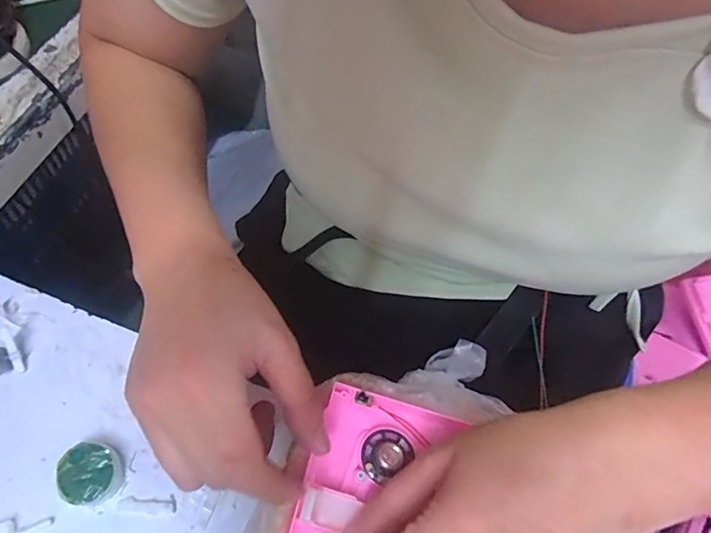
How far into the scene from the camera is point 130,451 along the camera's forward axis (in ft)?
0.930

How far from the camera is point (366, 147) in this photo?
252 mm

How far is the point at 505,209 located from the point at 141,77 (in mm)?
249

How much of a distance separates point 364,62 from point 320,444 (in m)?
0.180

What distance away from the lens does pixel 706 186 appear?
0.228 meters

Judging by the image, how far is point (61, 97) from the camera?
0.412 meters

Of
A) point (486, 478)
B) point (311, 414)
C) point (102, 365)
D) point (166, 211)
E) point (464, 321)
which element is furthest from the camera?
point (464, 321)

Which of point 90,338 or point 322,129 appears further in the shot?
point 90,338

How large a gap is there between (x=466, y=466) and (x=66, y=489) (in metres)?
0.211

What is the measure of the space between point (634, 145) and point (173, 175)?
234 mm

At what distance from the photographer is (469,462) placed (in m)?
0.209

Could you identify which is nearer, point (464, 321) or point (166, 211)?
point (166, 211)

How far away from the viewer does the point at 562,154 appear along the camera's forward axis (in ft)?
0.745

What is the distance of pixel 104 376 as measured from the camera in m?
0.303

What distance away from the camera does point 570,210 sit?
0.240 m

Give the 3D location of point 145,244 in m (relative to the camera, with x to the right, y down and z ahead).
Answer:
(-0.118, -0.012, 0.263)

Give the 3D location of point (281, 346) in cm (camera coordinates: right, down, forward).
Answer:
(-3.7, 4.0, 24.1)

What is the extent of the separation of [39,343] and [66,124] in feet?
0.740

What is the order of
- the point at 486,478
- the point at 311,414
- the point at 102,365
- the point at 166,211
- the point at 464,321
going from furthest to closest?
the point at 464,321
the point at 102,365
the point at 166,211
the point at 311,414
the point at 486,478

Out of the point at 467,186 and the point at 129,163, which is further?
the point at 129,163

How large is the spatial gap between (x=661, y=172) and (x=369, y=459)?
193 millimetres

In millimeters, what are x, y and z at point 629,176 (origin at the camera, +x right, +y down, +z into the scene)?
(118, -39, 230)

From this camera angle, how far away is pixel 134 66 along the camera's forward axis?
12.60 inches
